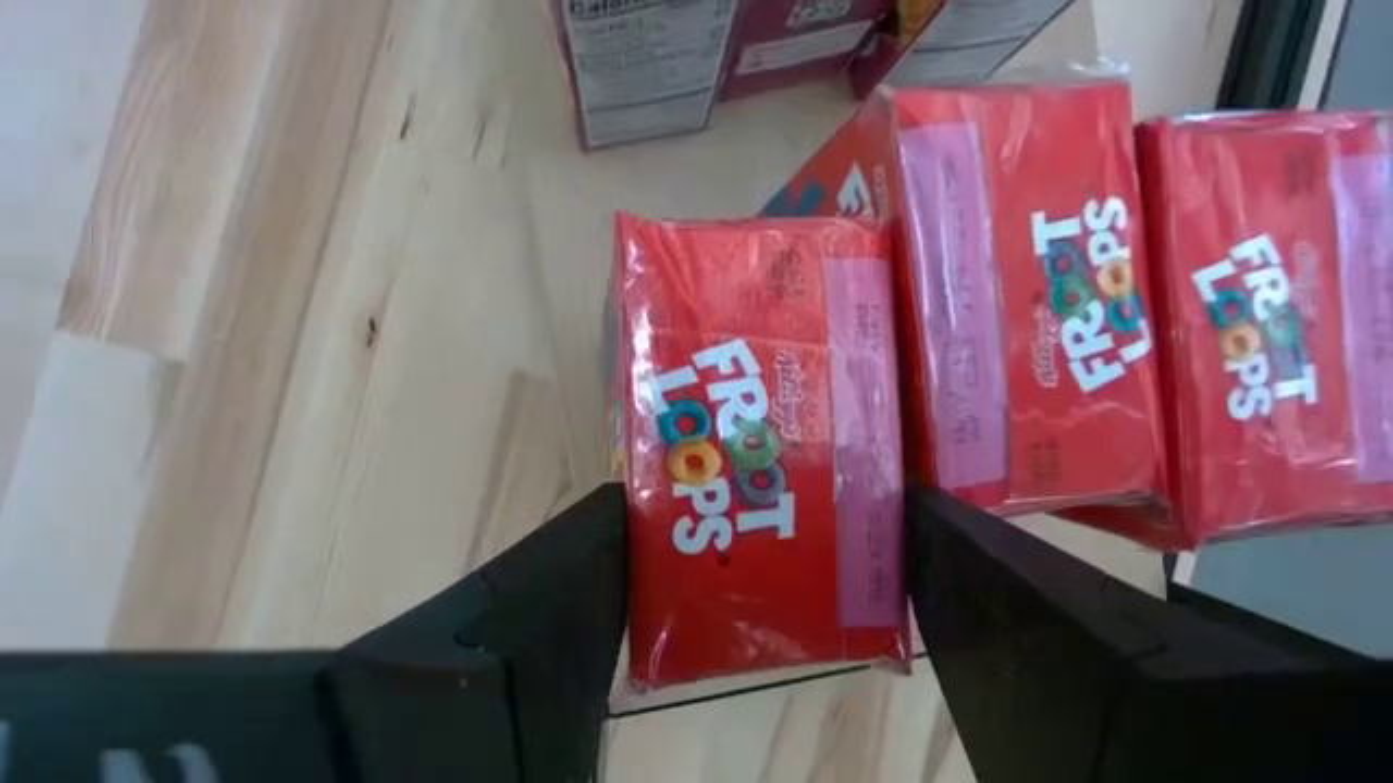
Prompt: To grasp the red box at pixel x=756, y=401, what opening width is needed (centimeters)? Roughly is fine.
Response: 4

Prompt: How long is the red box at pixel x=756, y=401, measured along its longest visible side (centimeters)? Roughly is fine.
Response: 6

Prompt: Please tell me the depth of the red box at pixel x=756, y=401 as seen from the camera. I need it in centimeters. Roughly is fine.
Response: 10

